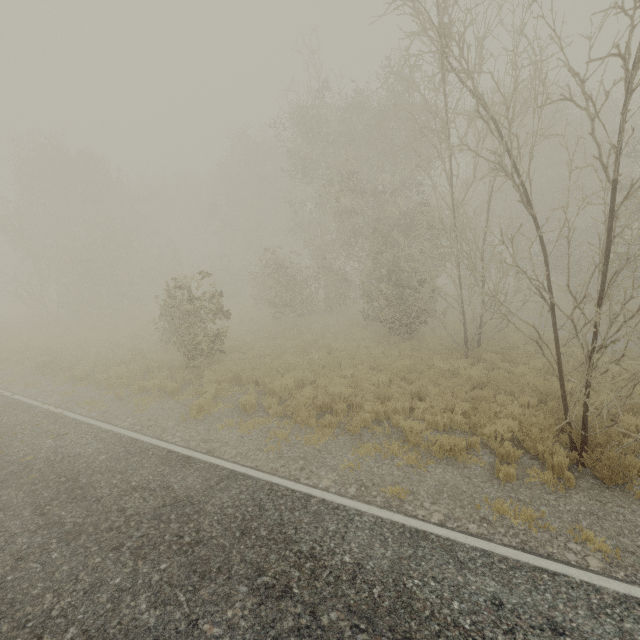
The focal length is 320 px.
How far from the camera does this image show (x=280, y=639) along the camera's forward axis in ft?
11.1

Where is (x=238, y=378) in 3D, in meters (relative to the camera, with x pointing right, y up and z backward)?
(-2.96, -2.13, -11.64)

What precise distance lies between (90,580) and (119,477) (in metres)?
2.26

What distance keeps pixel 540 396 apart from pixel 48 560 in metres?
10.9

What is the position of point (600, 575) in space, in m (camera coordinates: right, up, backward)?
(3.52, -3.21, -4.02)

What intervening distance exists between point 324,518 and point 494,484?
10.6ft

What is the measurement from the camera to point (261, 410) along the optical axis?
9.10m

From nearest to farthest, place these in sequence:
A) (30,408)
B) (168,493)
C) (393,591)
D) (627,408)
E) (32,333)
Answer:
1. (393,591)
2. (168,493)
3. (627,408)
4. (30,408)
5. (32,333)

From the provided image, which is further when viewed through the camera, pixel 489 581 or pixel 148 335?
pixel 148 335

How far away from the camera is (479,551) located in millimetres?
4375

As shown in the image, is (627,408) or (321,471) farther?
(627,408)

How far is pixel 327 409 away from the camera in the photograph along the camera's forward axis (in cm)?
888

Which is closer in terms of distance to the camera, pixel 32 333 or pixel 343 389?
pixel 343 389

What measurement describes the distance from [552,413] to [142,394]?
11.9m

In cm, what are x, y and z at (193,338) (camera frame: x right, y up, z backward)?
(-476, -70, -1204)

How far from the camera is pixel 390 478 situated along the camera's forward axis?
612 centimetres

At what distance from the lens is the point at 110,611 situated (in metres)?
3.73

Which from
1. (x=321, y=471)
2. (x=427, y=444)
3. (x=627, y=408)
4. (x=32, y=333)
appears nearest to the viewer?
(x=321, y=471)

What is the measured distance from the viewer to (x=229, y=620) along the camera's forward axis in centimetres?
358

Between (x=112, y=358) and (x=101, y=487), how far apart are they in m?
9.20

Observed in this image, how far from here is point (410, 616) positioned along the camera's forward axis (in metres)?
3.57

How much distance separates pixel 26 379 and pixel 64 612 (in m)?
12.3

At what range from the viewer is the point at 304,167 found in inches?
695
